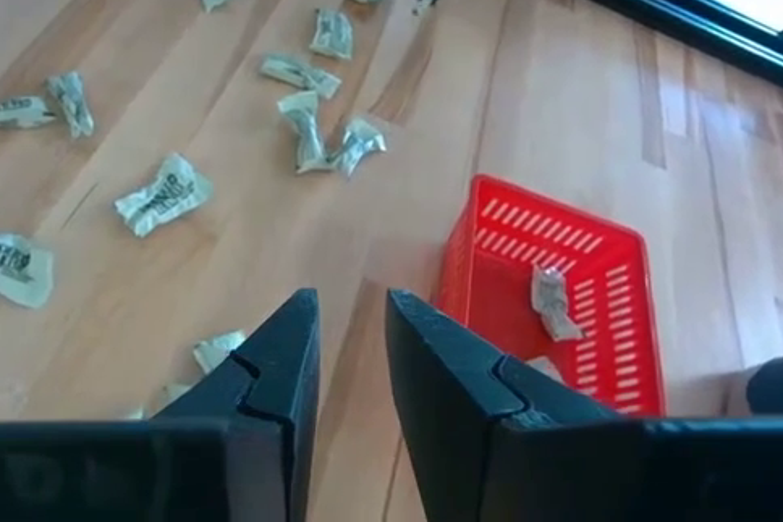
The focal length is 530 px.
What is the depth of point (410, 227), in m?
0.342
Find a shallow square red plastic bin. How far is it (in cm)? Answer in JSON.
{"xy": [520, 230], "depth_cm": 32.2}
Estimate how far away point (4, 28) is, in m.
0.338
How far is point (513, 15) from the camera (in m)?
0.492
